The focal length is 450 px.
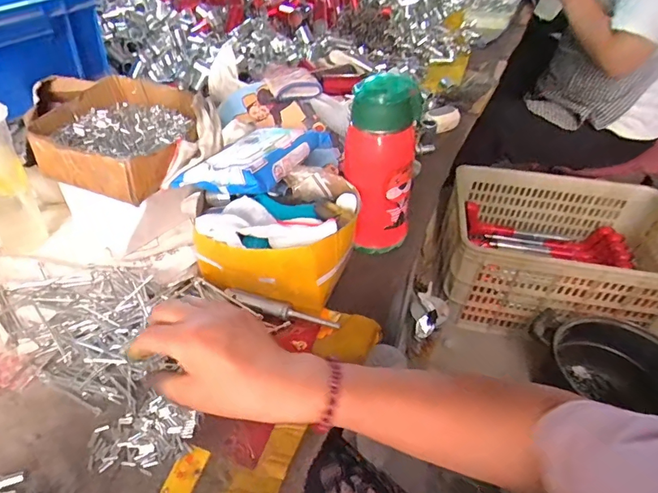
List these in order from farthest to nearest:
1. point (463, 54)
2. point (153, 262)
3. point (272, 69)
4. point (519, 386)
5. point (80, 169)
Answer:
1. point (463, 54)
2. point (272, 69)
3. point (153, 262)
4. point (80, 169)
5. point (519, 386)

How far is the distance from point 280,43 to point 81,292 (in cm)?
60.0

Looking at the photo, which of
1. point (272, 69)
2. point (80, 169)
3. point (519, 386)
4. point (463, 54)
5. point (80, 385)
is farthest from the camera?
point (463, 54)

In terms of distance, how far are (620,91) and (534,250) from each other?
476 mm

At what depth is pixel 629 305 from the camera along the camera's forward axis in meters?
1.075

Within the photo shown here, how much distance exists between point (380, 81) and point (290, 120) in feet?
0.712

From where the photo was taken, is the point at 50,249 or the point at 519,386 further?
the point at 50,249

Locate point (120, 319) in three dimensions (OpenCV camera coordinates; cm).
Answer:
(-22.4, 7.8, 46.1)

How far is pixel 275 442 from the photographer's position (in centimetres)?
38.4

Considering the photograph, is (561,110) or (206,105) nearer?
(206,105)

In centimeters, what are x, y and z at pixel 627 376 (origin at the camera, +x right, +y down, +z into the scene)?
(70.2, 30.8, 111.1)

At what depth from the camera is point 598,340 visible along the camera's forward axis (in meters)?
1.052

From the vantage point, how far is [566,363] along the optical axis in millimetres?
1129

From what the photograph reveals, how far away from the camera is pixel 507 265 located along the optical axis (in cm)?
108.7

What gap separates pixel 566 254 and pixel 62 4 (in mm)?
1361

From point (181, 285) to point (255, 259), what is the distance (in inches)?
4.90

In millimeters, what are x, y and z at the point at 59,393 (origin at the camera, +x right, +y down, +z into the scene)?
(-262, 143, 413)

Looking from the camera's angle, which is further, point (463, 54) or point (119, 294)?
point (463, 54)

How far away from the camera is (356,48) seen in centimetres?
91.7

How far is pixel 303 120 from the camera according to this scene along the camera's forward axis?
657 millimetres

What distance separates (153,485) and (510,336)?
1.044 m

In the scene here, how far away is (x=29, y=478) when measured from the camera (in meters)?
0.356

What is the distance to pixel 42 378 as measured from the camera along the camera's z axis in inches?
16.69
